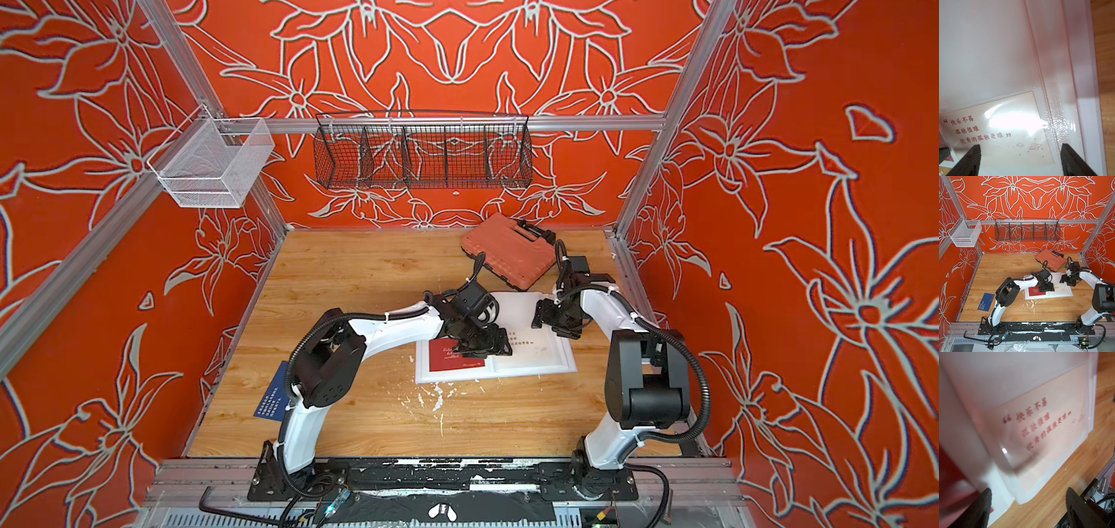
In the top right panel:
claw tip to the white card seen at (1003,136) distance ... 0.07 m.
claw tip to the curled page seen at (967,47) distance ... 0.12 m.
